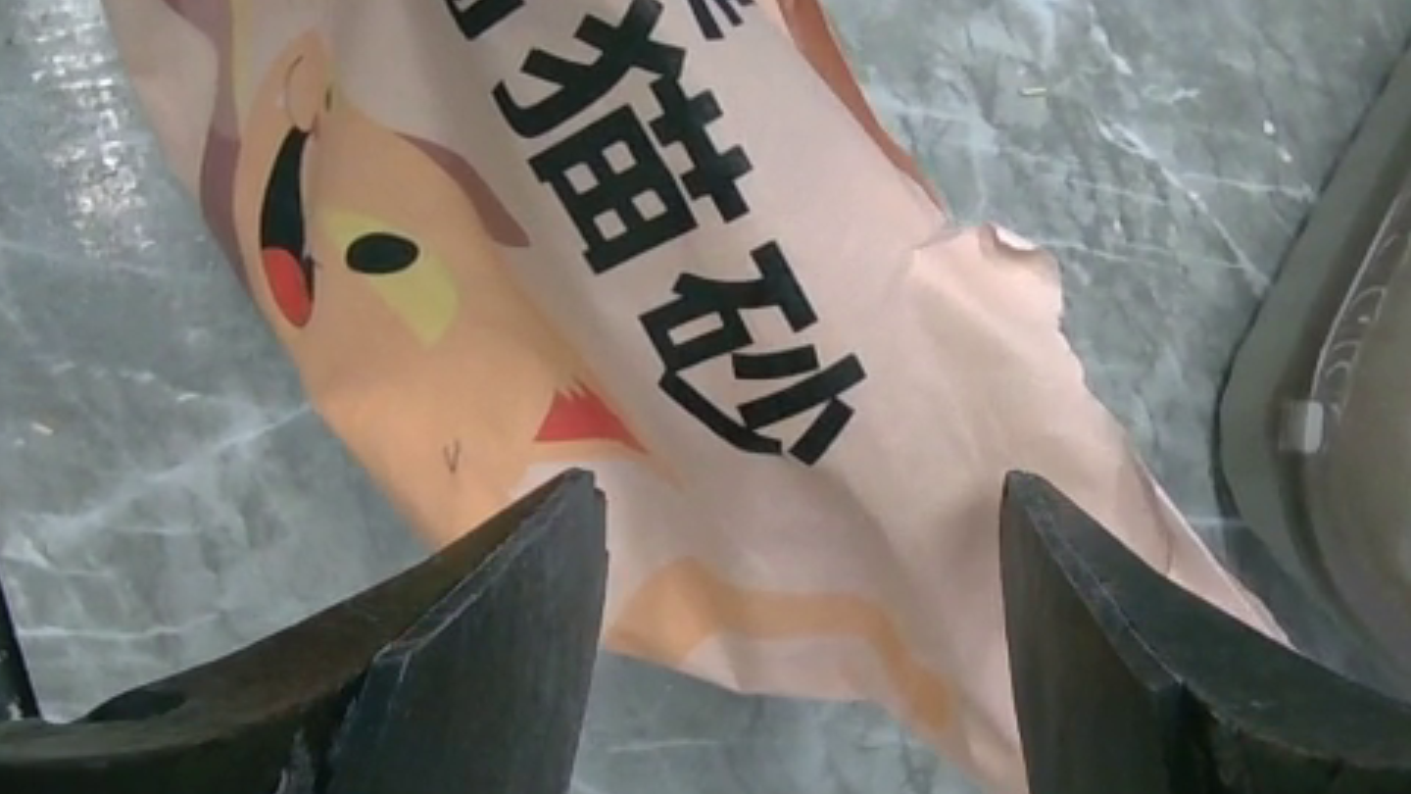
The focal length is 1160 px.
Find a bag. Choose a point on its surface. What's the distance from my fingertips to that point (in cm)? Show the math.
Where the fingertips would meet: at (796, 505), depth ≈ 14.9 cm
Bag: at (507, 104), depth ≈ 13.8 cm
Ahead = object depth - fingertip depth = 13.8 - 14.9 = -1.1 cm
Right of the fingertips ≈ -3.4 cm
Down from the fingertips ≈ -4.9 cm
Distance = √(ahead² + right² + down²) = √((-1.1)² + (-3.4)² + (-4.9)²) = 6.1 cm
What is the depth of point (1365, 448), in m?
0.288
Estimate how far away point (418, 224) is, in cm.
16.8
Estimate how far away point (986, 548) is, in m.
0.153
